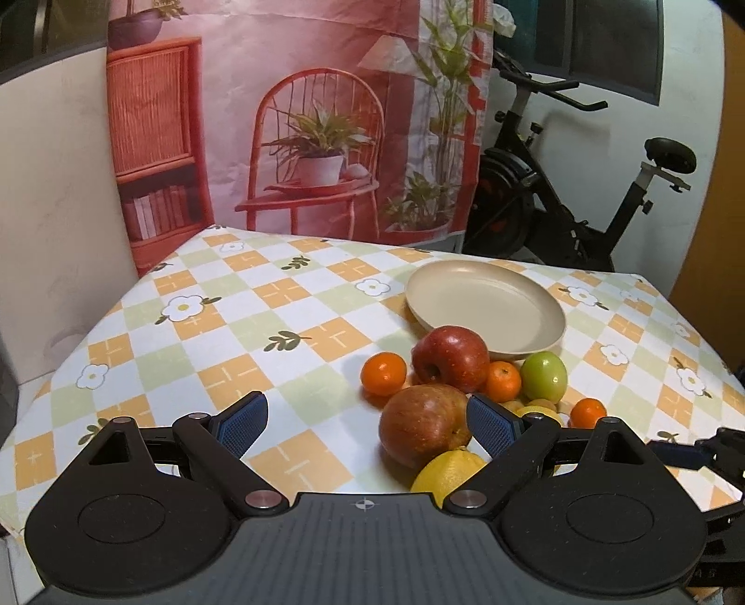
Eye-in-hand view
Prompt: Which of the orange seen at (384, 373) or the green fruit seen at (541, 373) could be slid left, as the camera sees it, without getting any closer to the other?
Response: The orange

Prompt: Measured horizontally, which side edge of the photo is a shorter distance from the green fruit seen at (541, 373): right or left?
Response: Right

